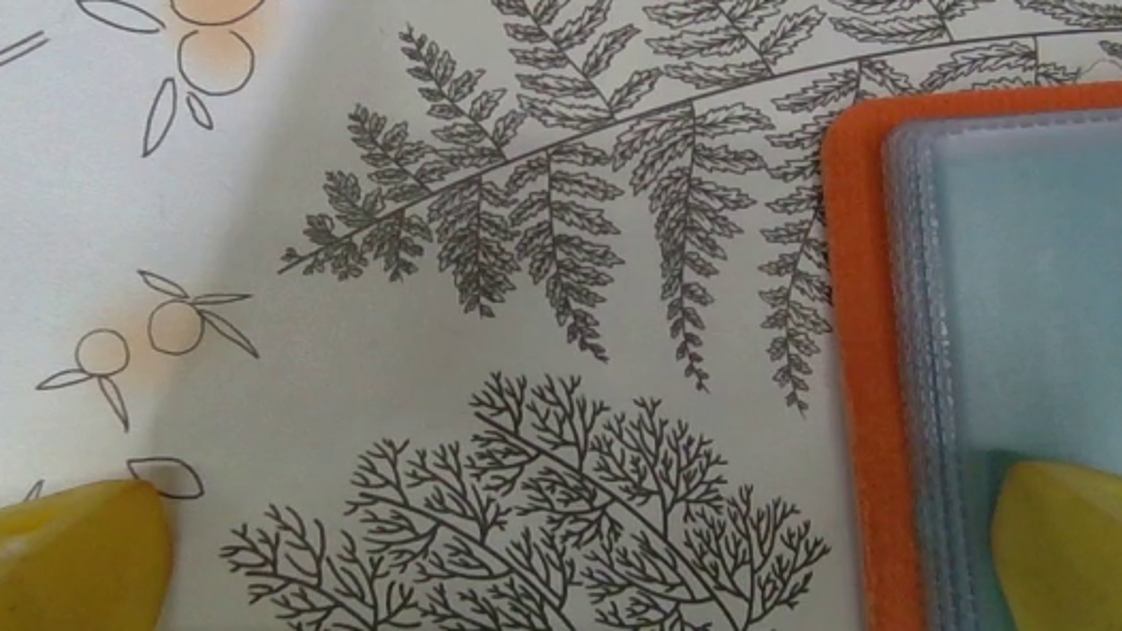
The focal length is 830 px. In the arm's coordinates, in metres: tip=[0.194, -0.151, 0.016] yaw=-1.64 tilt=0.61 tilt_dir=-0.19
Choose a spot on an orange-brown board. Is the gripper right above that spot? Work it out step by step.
Orange-brown board: pixel (852, 150)
Going straight down, the gripper lands at: (575, 503)
Offset right in the picture ≈ 0.035 m
Offset up in the picture ≈ 0.043 m
Picture right, in the arm's axes = (cos(yaw), sin(yaw)) = (cos(-1.64), sin(-1.64)) = (-0.069, -0.998)
Picture up, in the arm's axes = (-sin(yaw), cos(yaw)) = (0.998, -0.069)
Move = offset right * picture right + offset up * picture up = 0.035 * (-0.069, -0.998) + 0.043 * (0.998, -0.069) = (0.040, -0.038) m
New position = tip + move = (0.194, -0.151) + (0.040, -0.038) = (0.234, -0.189) m
Distance to move = sqrt(0.040^2 + (-0.038)^2) = 0.055 m
Lined up (within 0.02 m)? 0.055 >= 0.02, so no
